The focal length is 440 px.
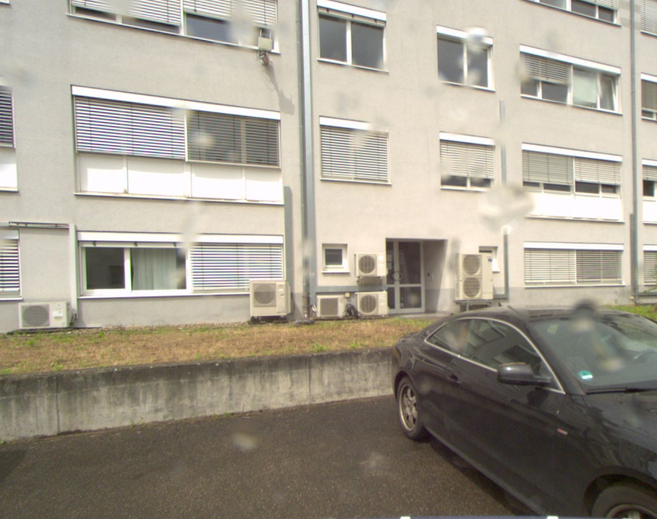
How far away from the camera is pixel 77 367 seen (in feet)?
21.2

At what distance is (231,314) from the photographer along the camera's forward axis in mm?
10891

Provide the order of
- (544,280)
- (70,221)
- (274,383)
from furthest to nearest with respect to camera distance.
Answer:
(544,280), (70,221), (274,383)

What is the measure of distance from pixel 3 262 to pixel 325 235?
6.58 meters

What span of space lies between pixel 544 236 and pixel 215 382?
11.3 meters

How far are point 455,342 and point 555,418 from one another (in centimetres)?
159

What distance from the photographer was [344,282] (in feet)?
37.7

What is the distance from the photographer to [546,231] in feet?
42.5

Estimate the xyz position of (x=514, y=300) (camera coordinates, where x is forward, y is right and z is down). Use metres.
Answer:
(12.51, 5.71, 1.23)

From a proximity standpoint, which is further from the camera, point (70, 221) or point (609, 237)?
point (609, 237)

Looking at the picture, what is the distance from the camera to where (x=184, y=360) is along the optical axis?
21.9 ft

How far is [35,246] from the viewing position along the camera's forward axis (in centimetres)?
1025

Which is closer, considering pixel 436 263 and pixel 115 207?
pixel 115 207

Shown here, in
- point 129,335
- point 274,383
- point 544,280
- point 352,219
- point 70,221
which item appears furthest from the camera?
point 544,280

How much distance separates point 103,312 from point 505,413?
9.86 meters

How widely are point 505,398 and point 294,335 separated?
7348 millimetres

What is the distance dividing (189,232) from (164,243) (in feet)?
1.92

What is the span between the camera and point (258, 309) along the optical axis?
10.6m

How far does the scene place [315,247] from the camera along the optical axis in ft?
37.3

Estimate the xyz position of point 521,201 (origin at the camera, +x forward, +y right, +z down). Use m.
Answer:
(12.77, 5.99, -1.81)

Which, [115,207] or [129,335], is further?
[115,207]

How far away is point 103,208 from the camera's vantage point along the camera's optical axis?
34.5ft

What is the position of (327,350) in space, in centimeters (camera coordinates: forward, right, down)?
(693, 3, 144)
